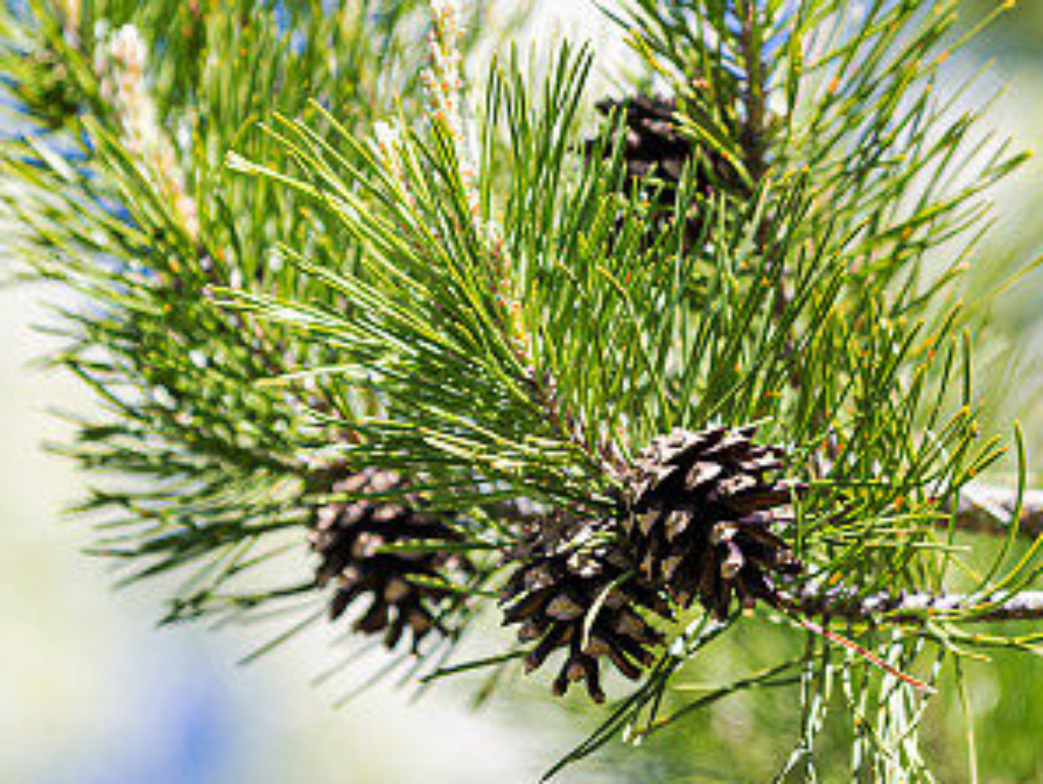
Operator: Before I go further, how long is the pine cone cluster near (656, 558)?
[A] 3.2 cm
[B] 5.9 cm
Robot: [B]
